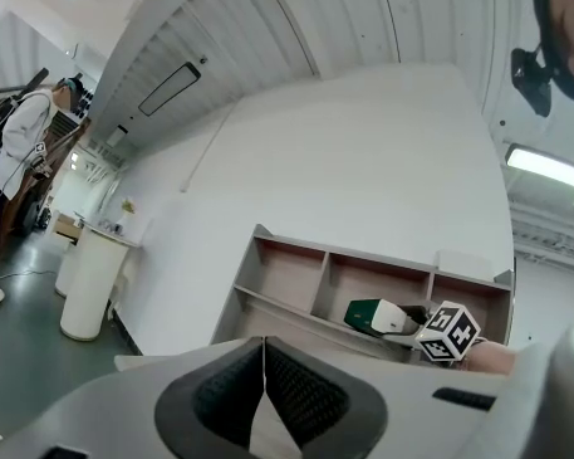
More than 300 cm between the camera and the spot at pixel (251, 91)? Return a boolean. False
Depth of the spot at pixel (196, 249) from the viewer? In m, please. 1.077
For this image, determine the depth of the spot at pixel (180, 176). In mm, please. 1652
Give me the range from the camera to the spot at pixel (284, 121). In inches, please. 50.7
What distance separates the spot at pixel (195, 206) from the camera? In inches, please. 50.7
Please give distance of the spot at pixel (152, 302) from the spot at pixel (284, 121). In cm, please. 158.8
